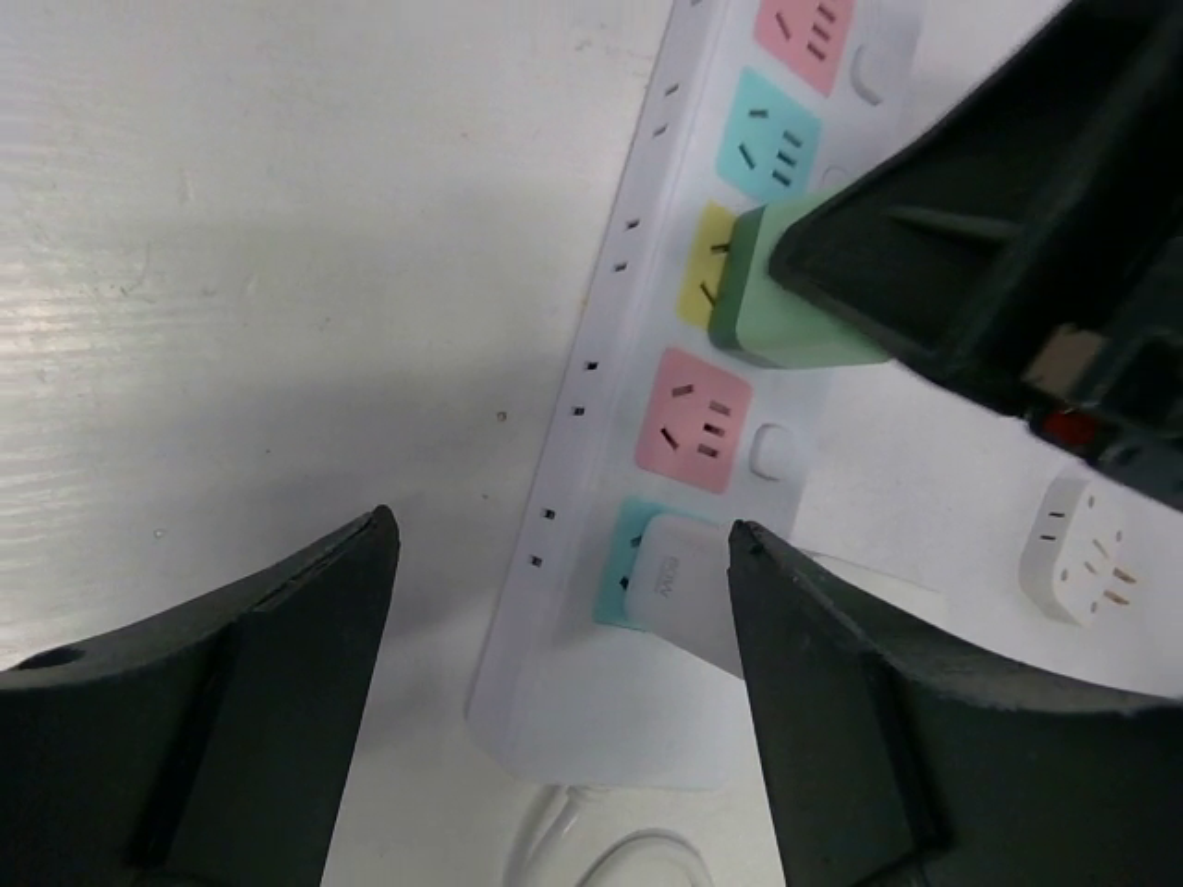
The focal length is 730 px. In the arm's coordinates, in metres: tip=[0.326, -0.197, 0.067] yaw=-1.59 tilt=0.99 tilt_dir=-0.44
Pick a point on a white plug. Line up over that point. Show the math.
White plug: pixel (690, 583)
Where the gripper would land: (458, 509)
Error right in the picture ≈ 0.037 m
Error up in the picture ≈ -0.014 m
Picture right, in the arm's axes = (cos(yaw), sin(yaw)) = (cos(-1.59), sin(-1.59)) = (-0.019, -1.000)
Picture up, in the arm's axes = (-sin(yaw), cos(yaw)) = (1.000, -0.019)
Move = error right × picture right + error up × picture up = 0.037 × (-0.019, -1.000) + (-0.014) × (1.000, -0.019) = (-0.015, -0.037) m
Target = tip + move = (0.326, -0.197) + (-0.015, -0.037) = (0.311, -0.234) m
Distance to move = √((-0.015)² + (-0.037)²) = 0.040 m
Already lined up (within 0.02 m)? 0.040 ≥ 0.02, so no
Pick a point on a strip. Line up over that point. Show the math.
Strip: pixel (610, 333)
Where the gripper would land: (458, 509)
Error right in the picture ≈ 0.032 m
Error up in the picture ≈ 0.048 m
Picture right, in the arm's axes = (cos(yaw), sin(yaw)) = (cos(-1.59), sin(-1.59)) = (-0.019, -1.000)
Picture up, in the arm's axes = (-sin(yaw), cos(yaw)) = (1.000, -0.019)
Move = error right × picture right + error up × picture up = 0.032 × (-0.019, -1.000) + 0.048 × (1.000, -0.019) = (0.047, -0.033) m
Target = tip + move = (0.326, -0.197) + (0.047, -0.033) = (0.373, -0.230) m
Distance to move = √(0.047² + (-0.033)²) = 0.057 m
Already lined up (within 0.02 m)? 0.057 ≥ 0.02, so no
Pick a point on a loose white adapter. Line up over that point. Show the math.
Loose white adapter: pixel (1091, 557)
Where the gripper would land: (458, 509)
Error right in the picture ≈ 0.320 m
Error up in the picture ≈ -0.036 m
Picture right, in the arm's axes = (cos(yaw), sin(yaw)) = (cos(-1.59), sin(-1.59)) = (-0.019, -1.000)
Picture up, in the arm's axes = (-sin(yaw), cos(yaw)) = (1.000, -0.019)
Move = error right × picture right + error up × picture up = 0.320 × (-0.019, -1.000) + (-0.036) × (1.000, -0.019) = (-0.042, -0.319) m
Target = tip + move = (0.326, -0.197) + (-0.042, -0.319) = (0.284, -0.516) m
Distance to move = √((-0.042)² + (-0.319)²) = 0.322 m
Already lined up (within 0.02 m)? 0.322 ≥ 0.02, so no
